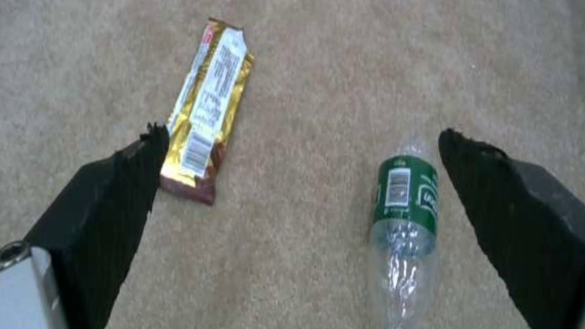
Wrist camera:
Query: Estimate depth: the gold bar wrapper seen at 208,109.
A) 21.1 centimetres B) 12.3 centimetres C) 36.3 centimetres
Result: C)
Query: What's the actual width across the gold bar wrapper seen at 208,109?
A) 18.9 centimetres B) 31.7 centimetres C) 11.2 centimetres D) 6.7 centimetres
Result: D)
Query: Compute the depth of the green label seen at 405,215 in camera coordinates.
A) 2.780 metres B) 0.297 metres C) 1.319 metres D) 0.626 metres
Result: B)
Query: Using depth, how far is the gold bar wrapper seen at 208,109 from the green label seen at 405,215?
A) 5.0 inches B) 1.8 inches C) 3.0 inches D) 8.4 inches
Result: D)
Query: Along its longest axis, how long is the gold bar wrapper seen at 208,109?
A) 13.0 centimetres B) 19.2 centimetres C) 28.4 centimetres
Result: B)
